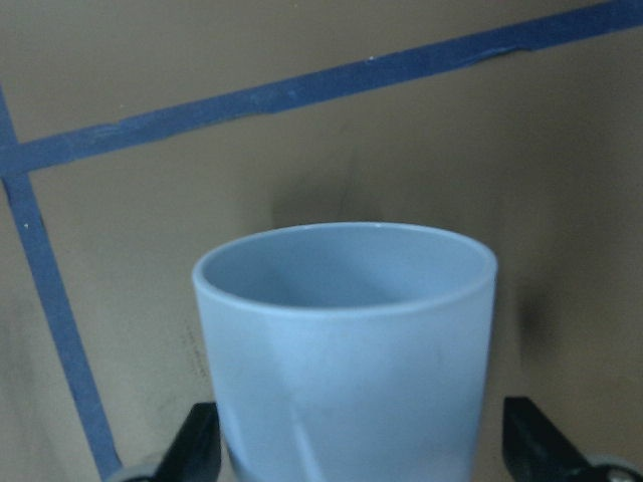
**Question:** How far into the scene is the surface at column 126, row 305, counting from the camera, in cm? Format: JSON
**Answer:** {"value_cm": 17}

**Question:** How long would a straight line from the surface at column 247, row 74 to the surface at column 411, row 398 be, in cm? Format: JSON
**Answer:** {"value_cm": 12}

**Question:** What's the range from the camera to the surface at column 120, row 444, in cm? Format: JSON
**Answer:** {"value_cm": 18}

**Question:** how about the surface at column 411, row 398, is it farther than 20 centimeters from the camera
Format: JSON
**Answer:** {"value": false}

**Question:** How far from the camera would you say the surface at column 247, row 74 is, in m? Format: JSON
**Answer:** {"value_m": 0.16}

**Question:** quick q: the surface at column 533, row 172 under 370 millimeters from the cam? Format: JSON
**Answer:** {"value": true}

